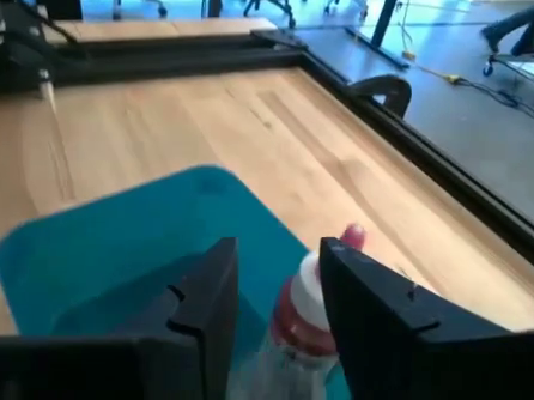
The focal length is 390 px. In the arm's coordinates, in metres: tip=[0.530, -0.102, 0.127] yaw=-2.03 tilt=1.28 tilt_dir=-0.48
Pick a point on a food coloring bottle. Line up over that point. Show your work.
Food coloring bottle: at (305, 311)
Spot straight below the gripper: below the image
Offset right in the image ≈ 0.014 m
Offset up in the image ≈ 0.008 m
Image right, in the arm's axes = (cos(yaw), sin(yaw)) = (cos(-2.03), sin(-2.03)) = (-0.443, -0.896)
Image up, in the arm's axes = (-sin(yaw), cos(yaw)) = (0.896, -0.443)
Move = offset right * image right + offset up * image up = 0.014 * (-0.443, -0.896) + 0.008 * (0.896, -0.443) = (0.001, -0.016) m
Target = tip + move = (0.530, -0.102) + (0.001, -0.016) = (0.531, -0.118) m
Length of the move = sqrt(0.001^2 + (-0.016)^2) = 0.016 m
Lined up before the move (within 0.02 m)? 0.016 < 0.02, so yes
